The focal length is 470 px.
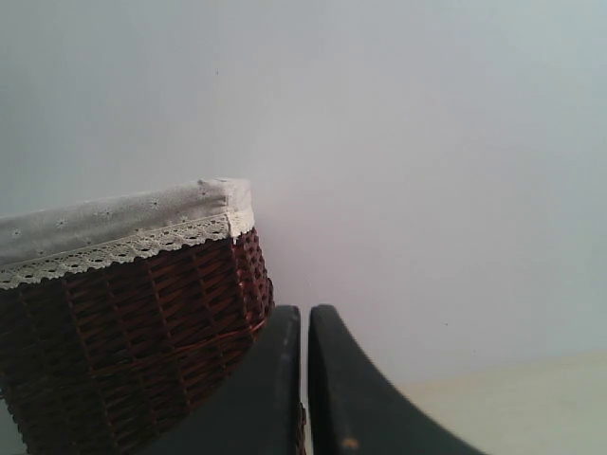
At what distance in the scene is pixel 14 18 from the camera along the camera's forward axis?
0.65 meters

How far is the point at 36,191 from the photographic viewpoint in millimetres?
681

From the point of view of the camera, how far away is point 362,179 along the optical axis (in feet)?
2.15

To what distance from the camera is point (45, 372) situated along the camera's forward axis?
0.49 m

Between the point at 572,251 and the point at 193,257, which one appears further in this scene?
the point at 572,251

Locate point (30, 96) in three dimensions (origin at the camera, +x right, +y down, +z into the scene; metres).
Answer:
(-0.380, -0.159, 0.663)

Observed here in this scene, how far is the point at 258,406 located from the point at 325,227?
597 millimetres

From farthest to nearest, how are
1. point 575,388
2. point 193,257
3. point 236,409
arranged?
point 575,388 > point 193,257 > point 236,409

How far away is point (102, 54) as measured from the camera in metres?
0.65

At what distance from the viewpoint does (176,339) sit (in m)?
0.49

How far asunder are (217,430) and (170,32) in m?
0.66

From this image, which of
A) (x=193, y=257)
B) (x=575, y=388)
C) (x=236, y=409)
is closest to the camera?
(x=236, y=409)

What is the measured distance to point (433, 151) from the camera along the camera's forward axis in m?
0.65

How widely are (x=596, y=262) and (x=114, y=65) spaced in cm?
72.1

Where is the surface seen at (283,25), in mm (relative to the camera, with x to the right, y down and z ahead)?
(-25, -248, 634)

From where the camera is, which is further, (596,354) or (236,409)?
(596,354)

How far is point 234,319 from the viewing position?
1.608 feet

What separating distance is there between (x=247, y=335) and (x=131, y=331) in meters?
0.12

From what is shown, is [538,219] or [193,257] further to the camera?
[538,219]

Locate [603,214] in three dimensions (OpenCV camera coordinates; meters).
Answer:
(0.414, 0.008, 0.646)

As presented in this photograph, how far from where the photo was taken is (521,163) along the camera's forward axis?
2.110ft

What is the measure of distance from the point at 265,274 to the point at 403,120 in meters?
0.28

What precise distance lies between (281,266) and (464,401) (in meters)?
0.30
